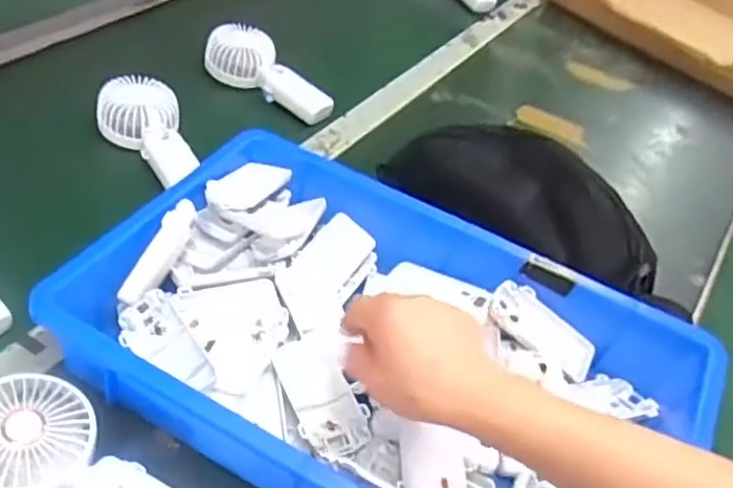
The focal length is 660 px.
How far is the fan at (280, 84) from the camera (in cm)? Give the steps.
Edge pixels: (206, 40), (333, 101)
Physical size ≈ 17.6 cm
Apparent size = √((333 - 206)² + (101 - 40)²) = 141 px
Distance = focal length × physical size / apparent size = 660 × 17.6 / 141 = 82.4 cm
